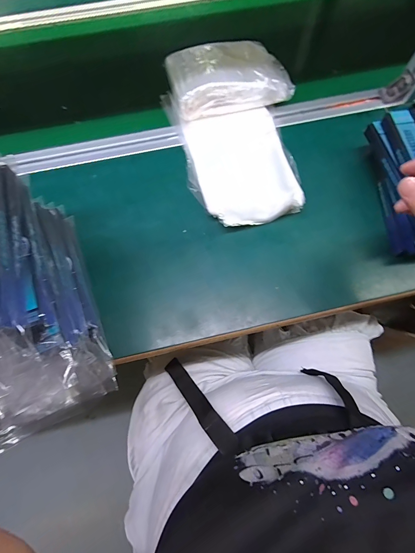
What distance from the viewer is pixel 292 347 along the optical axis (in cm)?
46.0

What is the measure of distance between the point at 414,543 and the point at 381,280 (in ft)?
0.908

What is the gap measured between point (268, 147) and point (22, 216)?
329mm

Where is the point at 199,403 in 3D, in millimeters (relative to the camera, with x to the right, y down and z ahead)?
(-10, 167, 366)

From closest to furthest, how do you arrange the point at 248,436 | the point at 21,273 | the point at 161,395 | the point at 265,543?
the point at 265,543, the point at 21,273, the point at 248,436, the point at 161,395

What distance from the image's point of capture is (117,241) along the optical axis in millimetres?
368

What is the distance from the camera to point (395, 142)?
352 millimetres

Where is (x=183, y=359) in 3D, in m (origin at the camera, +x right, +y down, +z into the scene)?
(-0.038, 0.132, 0.444)

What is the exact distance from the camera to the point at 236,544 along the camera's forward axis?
0.495 ft

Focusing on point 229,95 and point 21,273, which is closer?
point 21,273

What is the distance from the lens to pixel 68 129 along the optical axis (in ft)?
1.442

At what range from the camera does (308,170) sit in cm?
39.7

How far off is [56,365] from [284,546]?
0.217 meters

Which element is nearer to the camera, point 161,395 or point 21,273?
point 21,273

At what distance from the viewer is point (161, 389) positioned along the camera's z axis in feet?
1.431

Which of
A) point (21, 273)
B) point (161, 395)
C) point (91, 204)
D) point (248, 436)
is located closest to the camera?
point (21, 273)

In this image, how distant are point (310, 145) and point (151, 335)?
364mm

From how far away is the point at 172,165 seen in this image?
41.9 centimetres

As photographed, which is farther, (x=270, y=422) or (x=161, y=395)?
(x=161, y=395)

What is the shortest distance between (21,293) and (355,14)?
81.6 centimetres

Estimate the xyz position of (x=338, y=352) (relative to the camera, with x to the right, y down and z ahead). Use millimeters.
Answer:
(205, 119, 434)

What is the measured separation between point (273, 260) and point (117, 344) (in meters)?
0.221

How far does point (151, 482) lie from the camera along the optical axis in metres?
0.361
